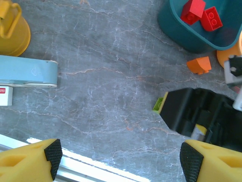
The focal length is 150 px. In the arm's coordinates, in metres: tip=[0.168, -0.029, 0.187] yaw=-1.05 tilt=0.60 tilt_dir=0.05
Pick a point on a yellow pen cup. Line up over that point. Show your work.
Yellow pen cup: at (13, 30)
Spot straight below the gripper: (92, 118)
Offset right in the image ≈ -0.107 m
Offset up in the image ≈ 0.121 m
Image right, in the arm's axes = (cos(yaw), sin(yaw)) = (cos(-1.05), sin(-1.05)) = (0.498, -0.867)
Image up, in the arm's axes = (-sin(yaw), cos(yaw)) = (0.867, 0.498)
Move = offset right × image right + offset up × image up = -0.107 × (0.498, -0.867) + 0.121 × (0.867, 0.498) = (0.052, 0.153) m
Goal = tip + move = (0.168, -0.029) + (0.052, 0.153) = (0.220, 0.124) m
Length of the move = √(0.052² + 0.153²) = 0.162 m
Lined up before the move (within 0.02 m)? 0.162 ≥ 0.02, so no
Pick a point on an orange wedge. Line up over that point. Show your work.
Orange wedge: at (199, 65)
Spot straight below the gripper: (92, 118)
Offset right in the image ≈ 0.213 m
Offset up in the image ≈ 0.102 m
Image right, in the arm's axes = (cos(yaw), sin(yaw)) = (cos(-1.05), sin(-1.05)) = (0.498, -0.867)
Image up, in the arm's axes = (-sin(yaw), cos(yaw)) = (0.867, 0.498)
Move = offset right × image right + offset up × image up = 0.213 × (0.498, -0.867) + 0.102 × (0.867, 0.498) = (0.195, -0.134) m
Goal = tip + move = (0.168, -0.029) + (0.195, -0.134) = (0.363, -0.163) m
Length of the move = √(0.195² + (-0.134)²) = 0.237 m
Lined up before the move (within 0.02 m)? 0.237 ≥ 0.02, so no
